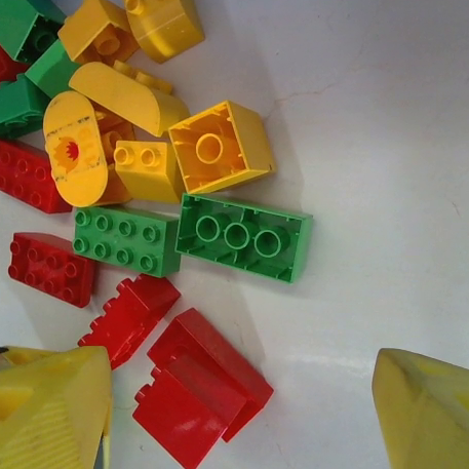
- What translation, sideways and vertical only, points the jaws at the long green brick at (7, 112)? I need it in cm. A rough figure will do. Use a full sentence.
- The end effector points straight at the long green brick at (7, 112) after shifting 14 centimeters left and 2 centimeters up.
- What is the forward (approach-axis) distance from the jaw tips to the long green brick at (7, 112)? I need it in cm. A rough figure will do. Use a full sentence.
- Along the gripper's pointing direction, the long green brick at (7, 112) lies ahead of the fingertips by 17 centimeters.
